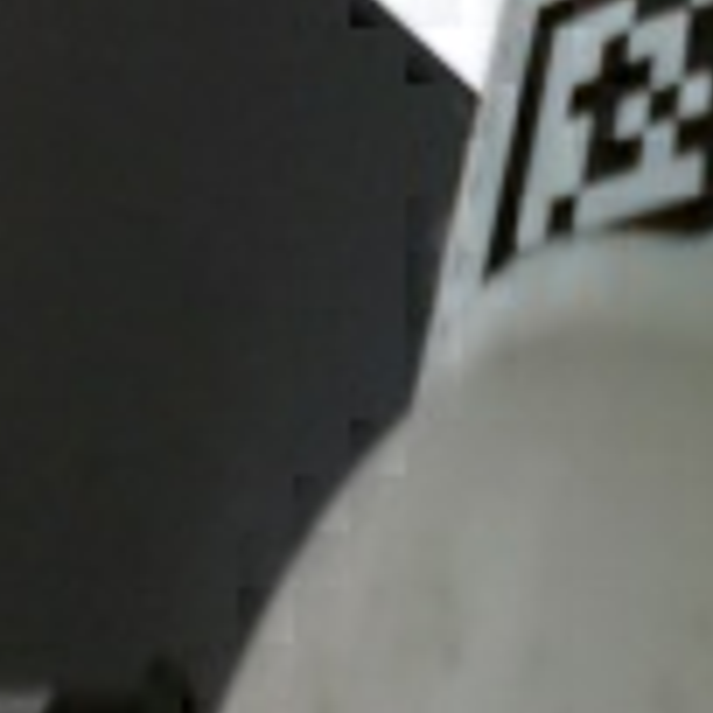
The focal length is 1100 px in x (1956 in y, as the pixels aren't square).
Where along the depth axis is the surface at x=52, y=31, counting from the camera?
roughly 0.262m
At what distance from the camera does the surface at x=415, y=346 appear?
roughly 0.273m
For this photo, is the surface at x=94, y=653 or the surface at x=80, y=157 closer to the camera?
the surface at x=80, y=157
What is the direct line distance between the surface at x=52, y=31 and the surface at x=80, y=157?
roughly 0.019m
